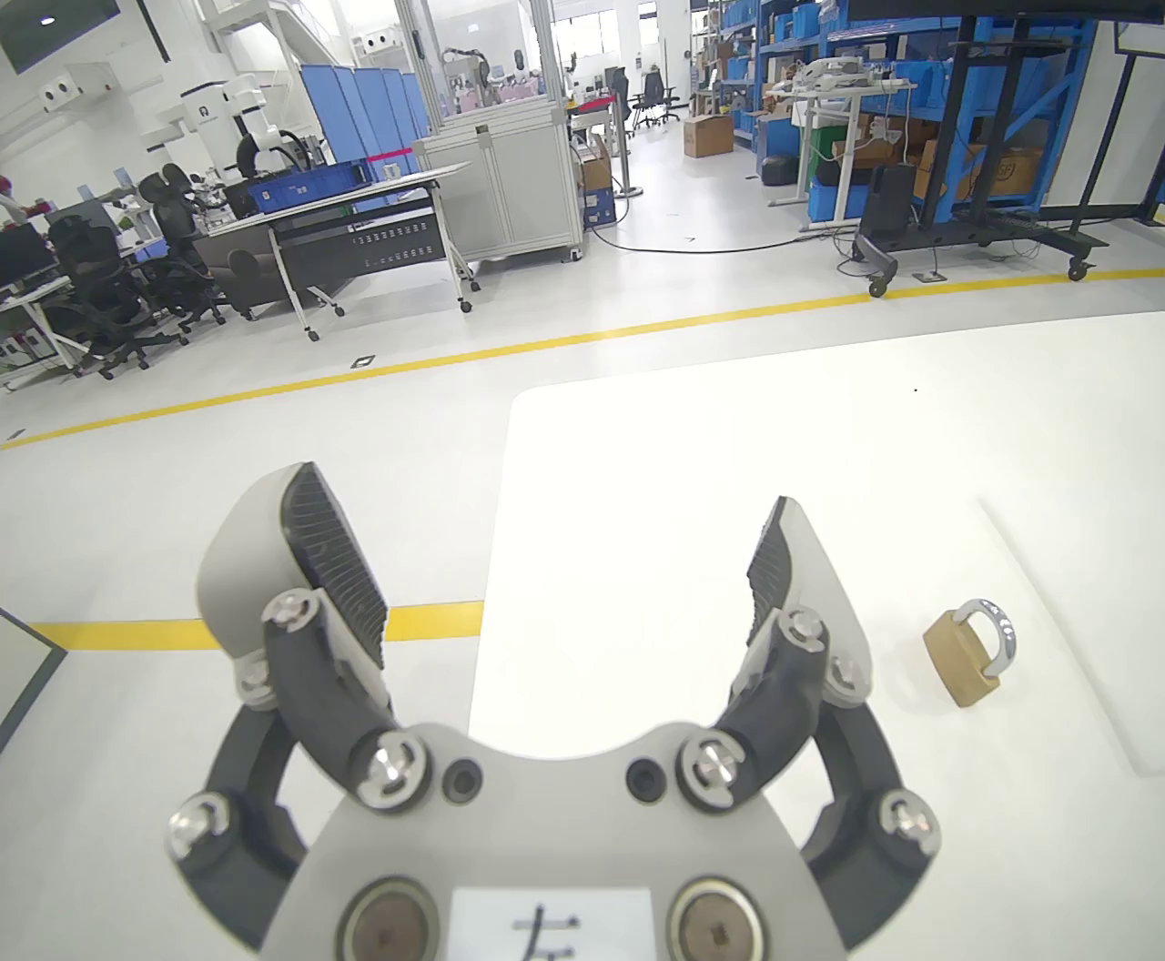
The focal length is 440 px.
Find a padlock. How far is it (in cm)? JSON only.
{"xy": [956, 657], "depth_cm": 22.8}
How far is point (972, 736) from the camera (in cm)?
21.9
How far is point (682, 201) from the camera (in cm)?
366.1
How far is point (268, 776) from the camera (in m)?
0.069
